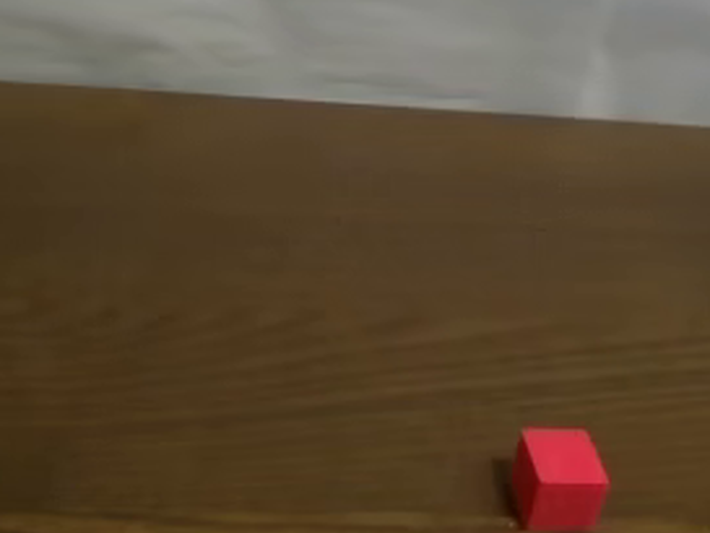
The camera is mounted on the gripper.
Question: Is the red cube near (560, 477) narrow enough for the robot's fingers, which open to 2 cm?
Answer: no

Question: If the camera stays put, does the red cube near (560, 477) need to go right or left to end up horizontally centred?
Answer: left

